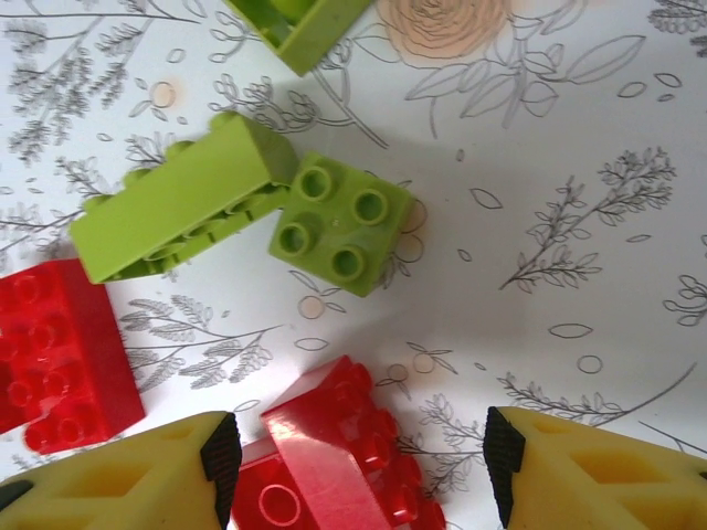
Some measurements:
To help someone find the red lego at (67,381), should I tell them to look left of the longer lime brick at (219,182) in the image?
Yes
Suppose the red lego at (67,381) gets flicked horizontally so it crosses the whole picture before leaving. Does it go right or left?
Right
Counting pixel rows from the top of the image, which of the red lego at (67,381) or the longer lime brick at (219,182) has the higher row index?
The red lego
